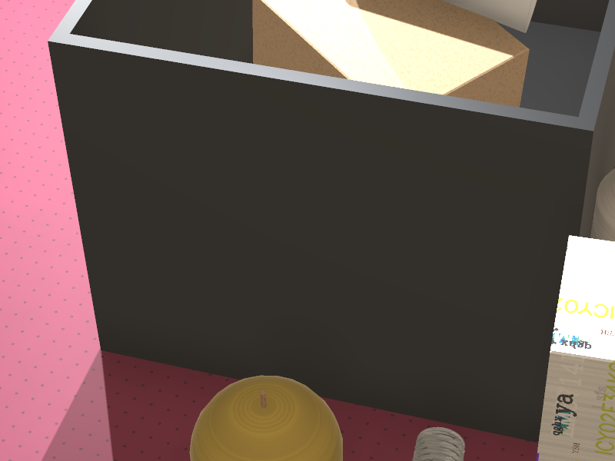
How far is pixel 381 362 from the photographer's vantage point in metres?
0.825

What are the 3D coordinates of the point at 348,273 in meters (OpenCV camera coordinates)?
(0.021, 0.022, 0.786)

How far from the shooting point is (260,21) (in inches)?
33.91

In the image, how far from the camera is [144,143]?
76.5cm

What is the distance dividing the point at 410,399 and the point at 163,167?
189 millimetres

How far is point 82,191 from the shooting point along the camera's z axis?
802 millimetres

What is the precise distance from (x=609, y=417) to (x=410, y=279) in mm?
158

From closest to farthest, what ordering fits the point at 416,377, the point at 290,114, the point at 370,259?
the point at 290,114, the point at 370,259, the point at 416,377

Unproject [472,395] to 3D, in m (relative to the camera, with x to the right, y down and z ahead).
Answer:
(0.088, 0.088, 0.822)

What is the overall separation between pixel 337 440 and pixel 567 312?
0.572 ft

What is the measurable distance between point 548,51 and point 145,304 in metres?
0.382

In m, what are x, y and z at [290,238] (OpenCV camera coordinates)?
(-0.009, 0.004, 0.781)

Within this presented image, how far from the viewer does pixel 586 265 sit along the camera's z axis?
0.664 metres

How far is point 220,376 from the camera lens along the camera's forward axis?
0.872 metres

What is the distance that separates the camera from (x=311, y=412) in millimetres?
767

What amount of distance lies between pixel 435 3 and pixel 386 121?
0.531 feet

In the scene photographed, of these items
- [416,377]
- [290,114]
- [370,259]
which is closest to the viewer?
[290,114]

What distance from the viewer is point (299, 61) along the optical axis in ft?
2.775

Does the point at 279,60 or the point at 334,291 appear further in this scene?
the point at 279,60

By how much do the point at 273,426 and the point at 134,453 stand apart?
112 millimetres

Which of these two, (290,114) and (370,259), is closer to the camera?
(290,114)

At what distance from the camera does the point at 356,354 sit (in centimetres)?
82.7
